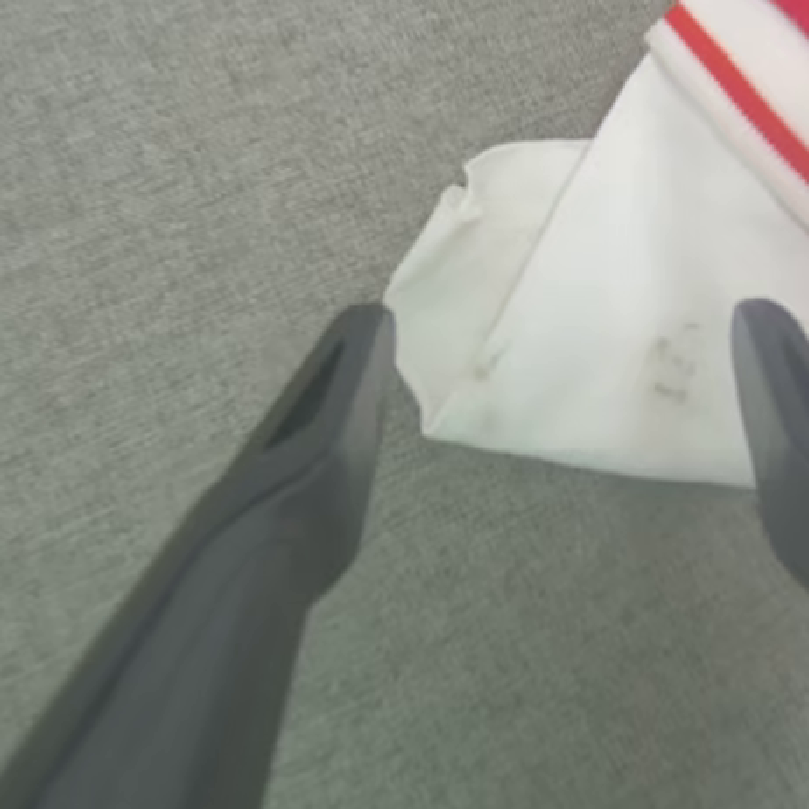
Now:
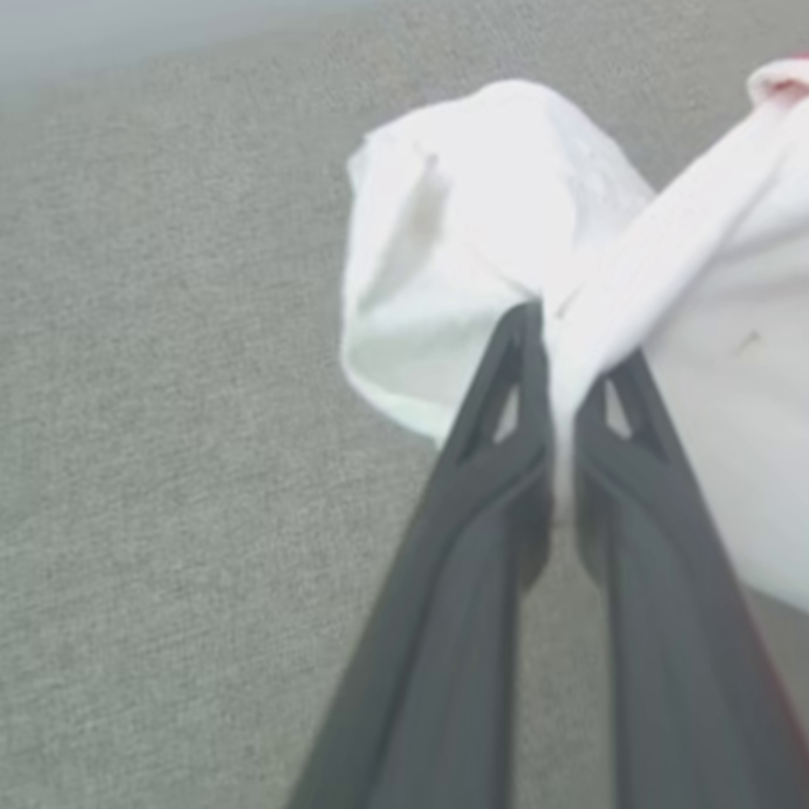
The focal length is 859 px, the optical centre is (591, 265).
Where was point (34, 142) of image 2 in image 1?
out of view
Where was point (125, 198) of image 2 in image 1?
out of view
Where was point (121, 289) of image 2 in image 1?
out of view
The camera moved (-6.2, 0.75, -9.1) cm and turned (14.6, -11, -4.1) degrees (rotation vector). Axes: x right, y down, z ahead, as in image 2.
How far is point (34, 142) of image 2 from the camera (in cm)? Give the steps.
Match in image 1: out of view, so can't triangulate
Estimated depth: about 31.4 cm
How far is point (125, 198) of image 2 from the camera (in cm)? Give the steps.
Match in image 1: out of view, so can't triangulate
Estimated depth: about 28.9 cm
